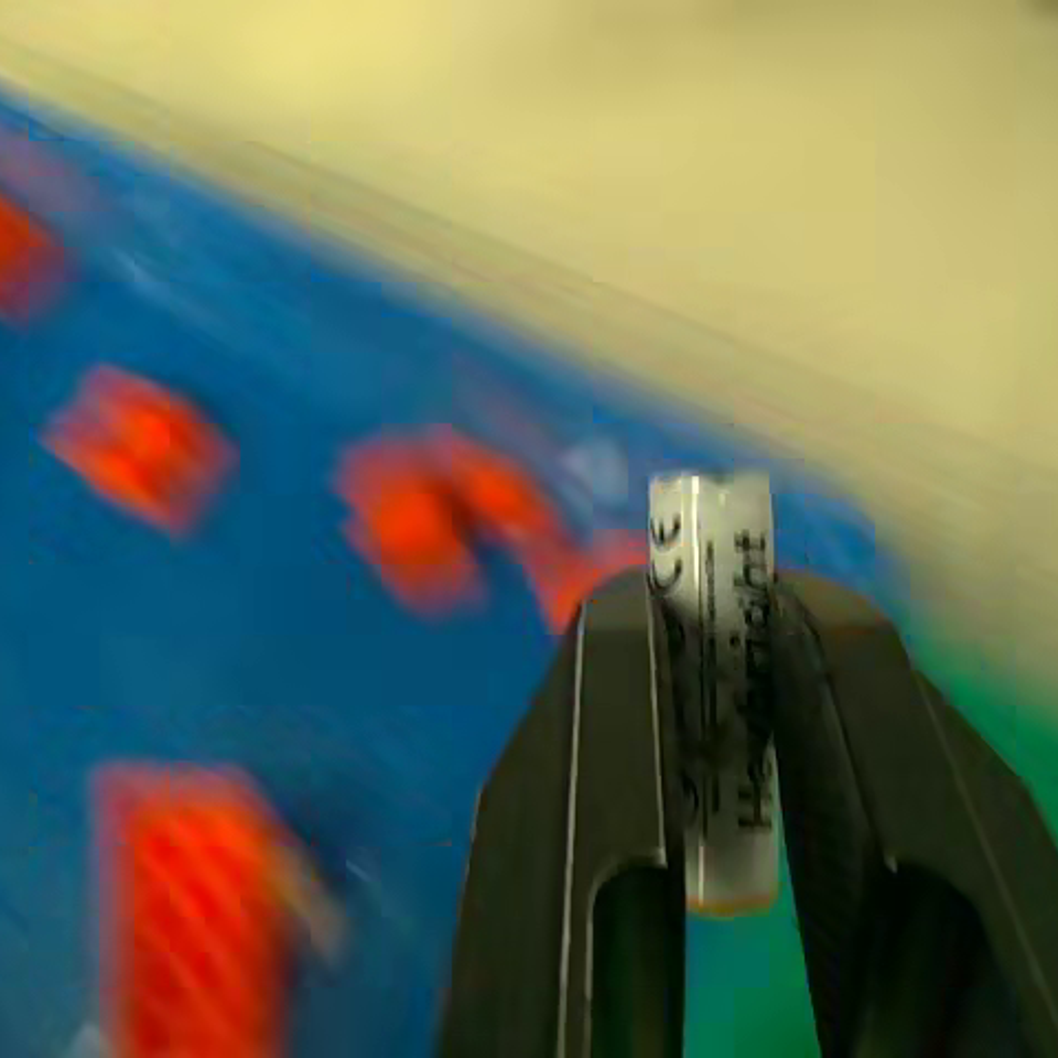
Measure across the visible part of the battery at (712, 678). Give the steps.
Actual span ≈ 4.5 cm
Opposite edges: (711, 477), (715, 913)
Span in pixels = √((715 − 711)² + (913 − 477)²) = 436 px
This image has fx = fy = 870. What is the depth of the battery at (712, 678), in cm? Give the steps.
Depth = focal length × actual span ÷ span in pixels = 870 × 4.5 ÷ 436 = 9.0 cm
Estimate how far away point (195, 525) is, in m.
0.226
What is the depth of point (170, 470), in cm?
23.3
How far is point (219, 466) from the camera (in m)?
0.232
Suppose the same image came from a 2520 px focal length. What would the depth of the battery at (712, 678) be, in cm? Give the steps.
Depth = focal length × actual span ÷ span in pixels = 2520 × 4.5 ÷ 436 = 26.0 cm
